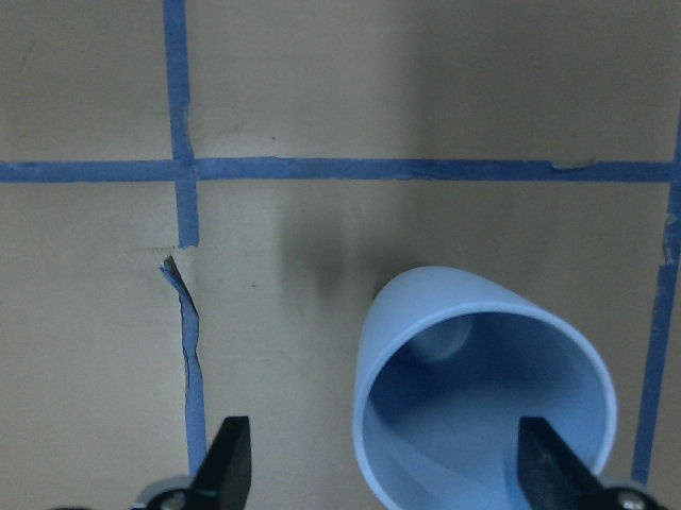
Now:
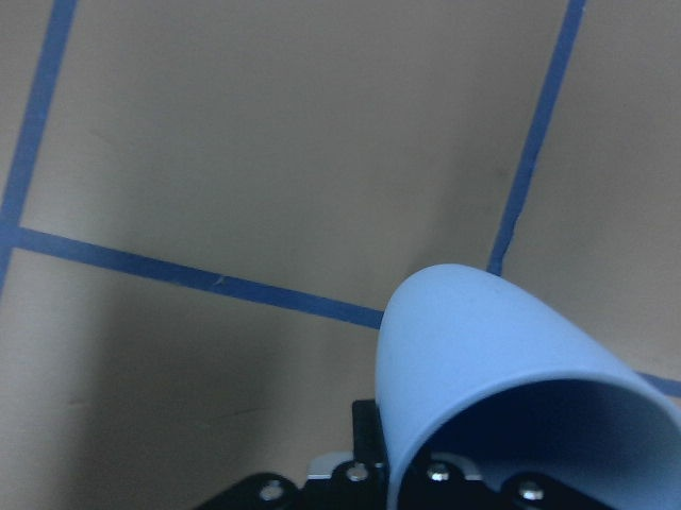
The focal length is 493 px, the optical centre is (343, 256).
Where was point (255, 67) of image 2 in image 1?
out of view
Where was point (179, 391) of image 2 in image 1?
out of view
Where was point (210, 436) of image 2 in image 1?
out of view
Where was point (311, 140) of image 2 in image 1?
out of view
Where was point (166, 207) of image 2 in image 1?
out of view
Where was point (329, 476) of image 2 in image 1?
on the gripper
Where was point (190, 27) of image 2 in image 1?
out of view
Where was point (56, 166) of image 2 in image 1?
out of view
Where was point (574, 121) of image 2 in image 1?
out of view
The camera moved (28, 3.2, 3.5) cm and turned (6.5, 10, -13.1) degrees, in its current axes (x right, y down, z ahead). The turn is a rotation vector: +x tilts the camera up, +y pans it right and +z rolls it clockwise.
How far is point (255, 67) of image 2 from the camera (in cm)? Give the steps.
Same point in image 1: out of view, so can't triangulate
Depth ≈ 23.9 cm
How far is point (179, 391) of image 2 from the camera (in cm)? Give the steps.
Same point in image 1: out of view, so can't triangulate
Depth ≈ 25.0 cm
